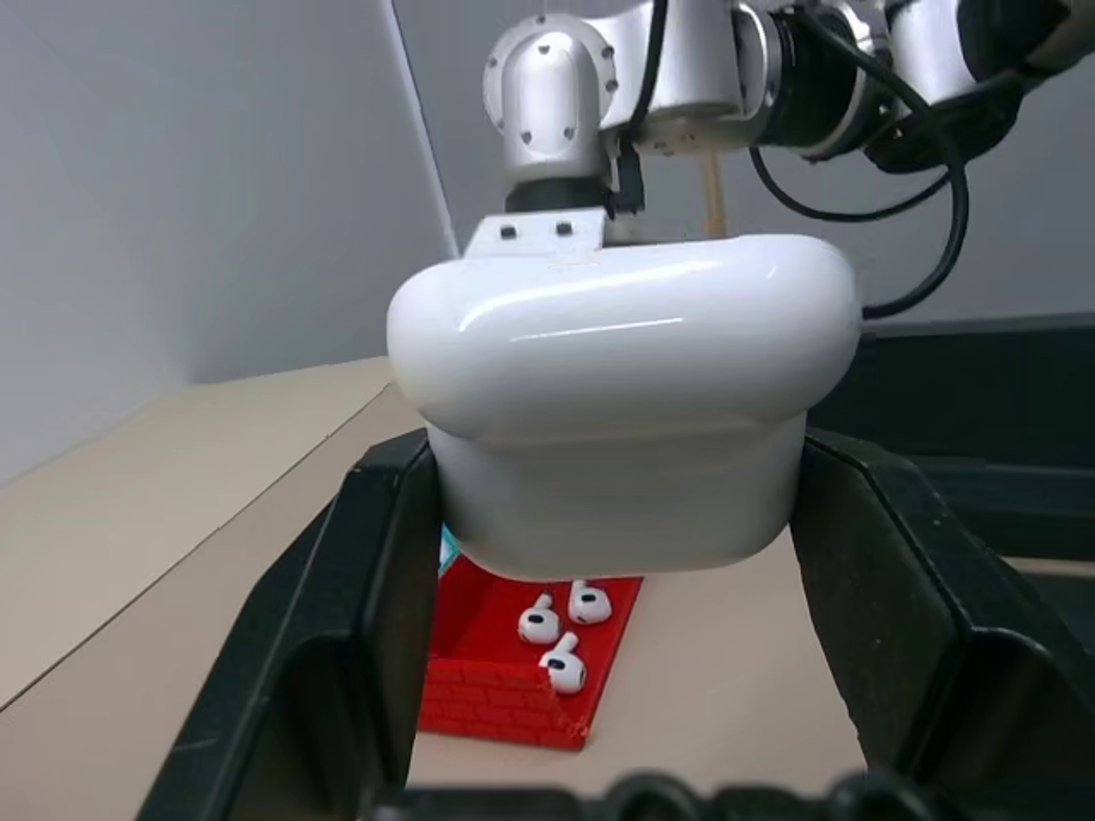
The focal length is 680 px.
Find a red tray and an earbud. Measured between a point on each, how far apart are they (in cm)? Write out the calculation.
Red tray: at (488, 688), depth ≈ 21.8 cm
Earbud: at (565, 666), depth ≈ 23.4 cm
Gap across the image ≈ 2.5 cm
Depth gap = 23.4 - 21.8 = 1.6 cm
Total distance = √(gap across the image² + depth gap²) = √(2.5² + 1.6²) = 3.0 cm
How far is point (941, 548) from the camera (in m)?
0.06
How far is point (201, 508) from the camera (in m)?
0.48
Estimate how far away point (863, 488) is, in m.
0.07
